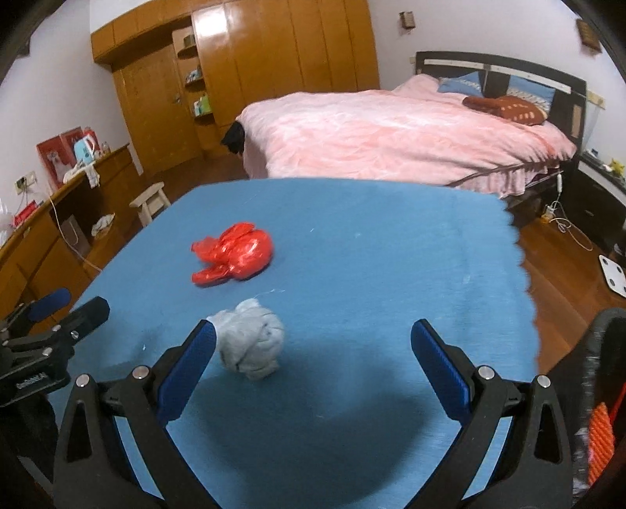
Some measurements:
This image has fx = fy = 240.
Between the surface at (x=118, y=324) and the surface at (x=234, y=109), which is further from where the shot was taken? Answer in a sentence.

The surface at (x=234, y=109) is the more distant one.

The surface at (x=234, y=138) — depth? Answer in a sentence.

I'd estimate 149.0 cm.

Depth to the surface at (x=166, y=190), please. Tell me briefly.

Roughly 218.6 cm from the viewpoint.

